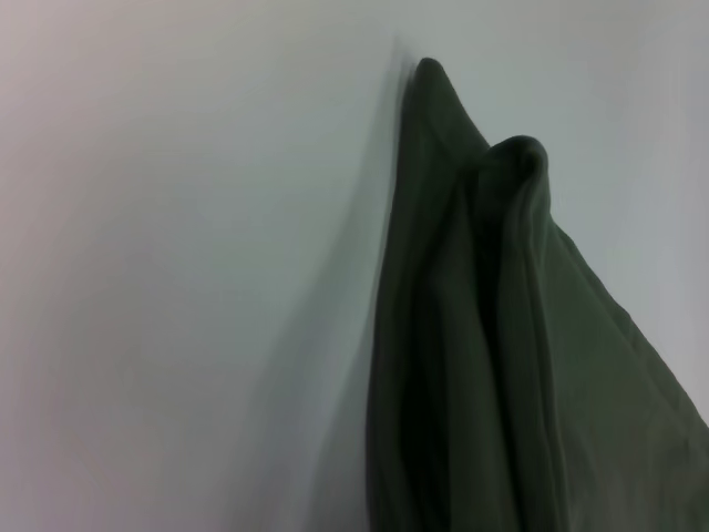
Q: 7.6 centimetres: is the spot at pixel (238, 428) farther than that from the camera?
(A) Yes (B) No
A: A
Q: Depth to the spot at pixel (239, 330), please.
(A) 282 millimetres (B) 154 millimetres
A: B
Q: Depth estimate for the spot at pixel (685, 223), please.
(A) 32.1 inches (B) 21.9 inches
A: B
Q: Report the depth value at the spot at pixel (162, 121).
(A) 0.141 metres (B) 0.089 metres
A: A
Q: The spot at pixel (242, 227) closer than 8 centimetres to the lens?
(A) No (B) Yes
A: A
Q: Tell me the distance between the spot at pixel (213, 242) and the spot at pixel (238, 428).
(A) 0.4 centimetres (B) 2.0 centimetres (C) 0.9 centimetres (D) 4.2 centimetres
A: D
